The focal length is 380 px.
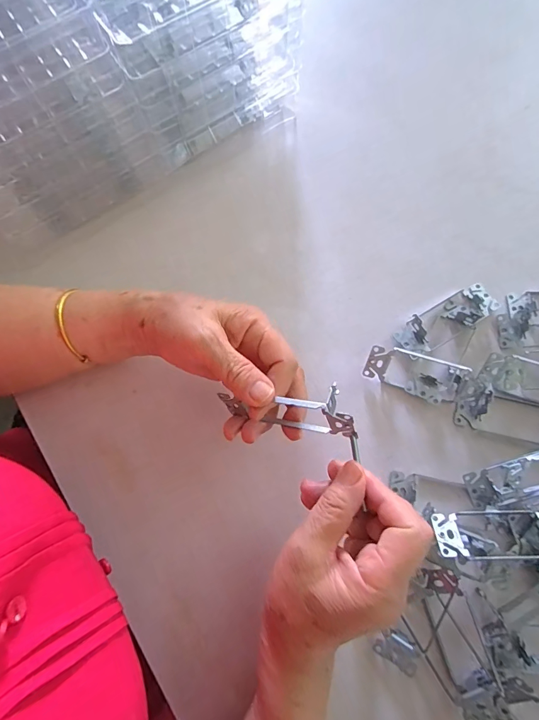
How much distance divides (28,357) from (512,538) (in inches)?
17.53

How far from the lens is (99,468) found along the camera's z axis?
34.8 centimetres

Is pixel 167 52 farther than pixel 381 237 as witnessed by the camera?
No

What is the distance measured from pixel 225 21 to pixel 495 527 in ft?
1.619

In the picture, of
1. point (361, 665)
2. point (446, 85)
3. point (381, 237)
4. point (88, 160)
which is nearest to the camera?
point (361, 665)

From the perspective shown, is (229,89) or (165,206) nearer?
(229,89)

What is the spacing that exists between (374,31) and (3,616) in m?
0.656

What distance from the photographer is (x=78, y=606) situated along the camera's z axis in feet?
0.753

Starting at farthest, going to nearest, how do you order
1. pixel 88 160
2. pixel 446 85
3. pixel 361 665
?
pixel 446 85 > pixel 88 160 > pixel 361 665

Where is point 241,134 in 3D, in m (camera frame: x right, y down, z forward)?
(-0.032, -0.255, 0.428)

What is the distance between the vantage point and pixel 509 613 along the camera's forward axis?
30.9cm

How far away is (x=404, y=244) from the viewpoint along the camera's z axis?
0.393m

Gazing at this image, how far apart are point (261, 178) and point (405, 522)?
14.52 inches

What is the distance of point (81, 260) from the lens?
400mm

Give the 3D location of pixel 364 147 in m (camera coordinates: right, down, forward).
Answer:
(0.107, -0.238, 0.424)

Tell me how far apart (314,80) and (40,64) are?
0.297 m

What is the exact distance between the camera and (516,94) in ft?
1.415

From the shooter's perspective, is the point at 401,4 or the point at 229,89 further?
the point at 401,4

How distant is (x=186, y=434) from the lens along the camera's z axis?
0.352 metres

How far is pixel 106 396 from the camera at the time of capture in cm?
36.5

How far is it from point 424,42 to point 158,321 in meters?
0.482

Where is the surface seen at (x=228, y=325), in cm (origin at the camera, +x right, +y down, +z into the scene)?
(-3.1, -2.6, 28.8)

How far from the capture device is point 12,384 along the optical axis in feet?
1.110
